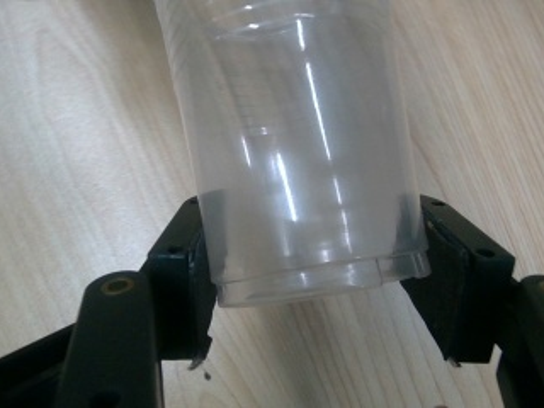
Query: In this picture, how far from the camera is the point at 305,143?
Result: I'd say 0.069 m.
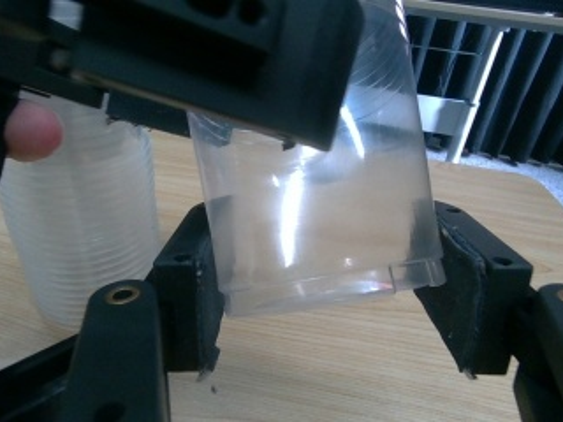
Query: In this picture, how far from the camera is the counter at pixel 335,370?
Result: I'd say 0.195 m.
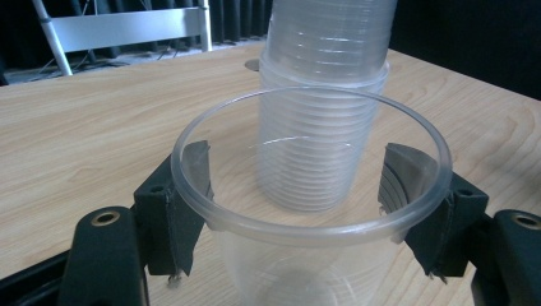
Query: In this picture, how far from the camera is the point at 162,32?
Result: I'd say 1.527 m.
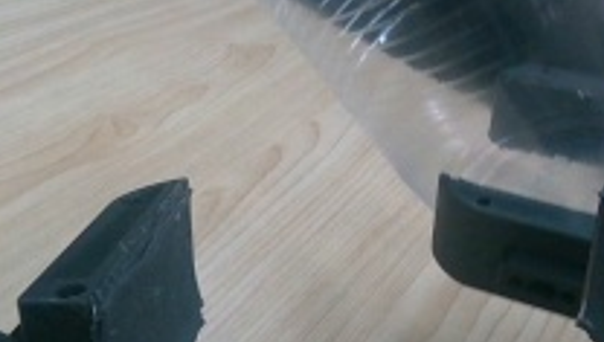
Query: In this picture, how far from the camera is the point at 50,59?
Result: I'd say 0.334 m.
